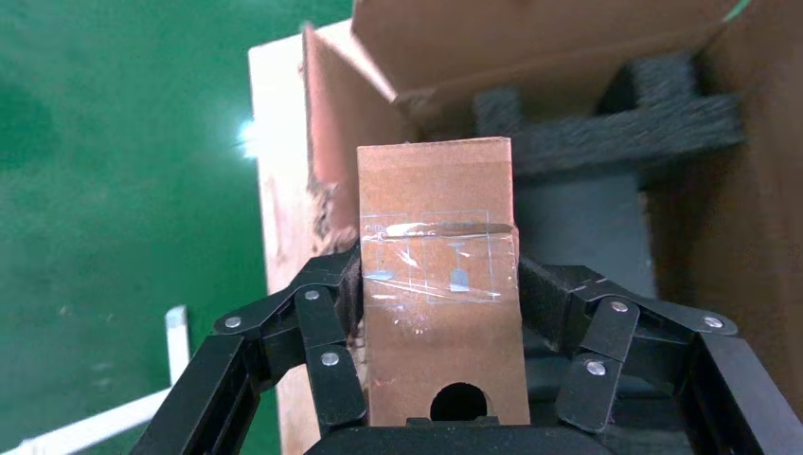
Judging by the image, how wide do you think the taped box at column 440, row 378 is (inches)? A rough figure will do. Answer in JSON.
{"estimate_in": 2}

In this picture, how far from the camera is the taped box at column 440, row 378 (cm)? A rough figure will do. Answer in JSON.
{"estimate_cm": 14}

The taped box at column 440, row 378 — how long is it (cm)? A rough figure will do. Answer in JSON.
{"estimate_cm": 8}

